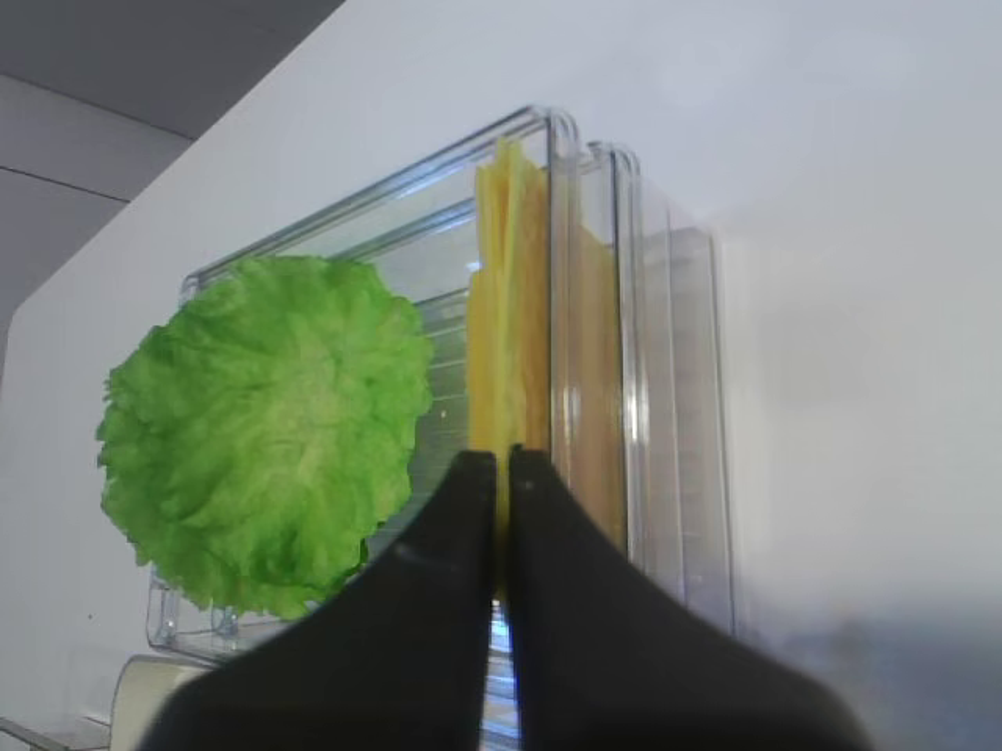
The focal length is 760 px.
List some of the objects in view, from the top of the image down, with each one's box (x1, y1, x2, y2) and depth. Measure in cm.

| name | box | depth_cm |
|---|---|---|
| clear plastic container | [147, 108, 731, 742] | 17.0 |
| green lettuce leaf | [97, 258, 432, 616] | 27.4 |

